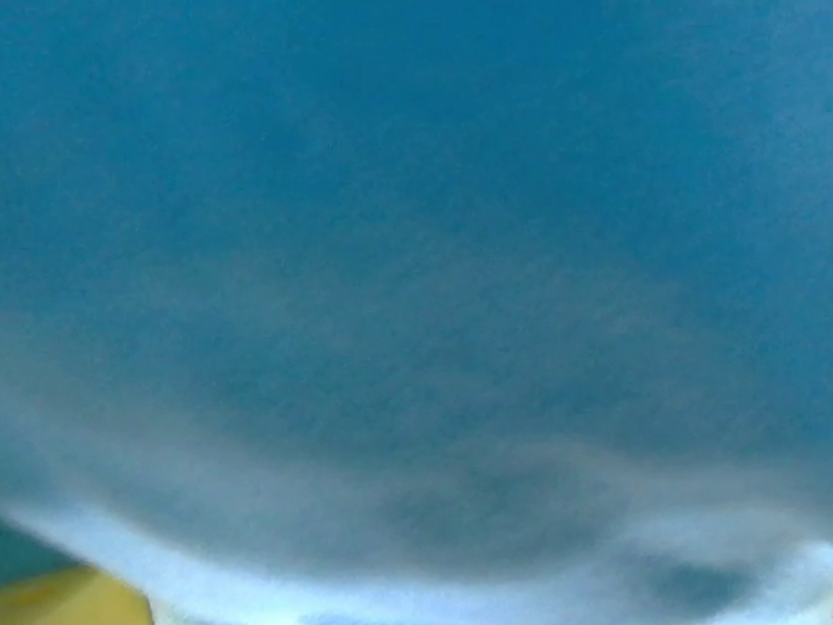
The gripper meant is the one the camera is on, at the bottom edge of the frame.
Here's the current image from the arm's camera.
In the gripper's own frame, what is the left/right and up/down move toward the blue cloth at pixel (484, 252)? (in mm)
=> left: 2, up: 49
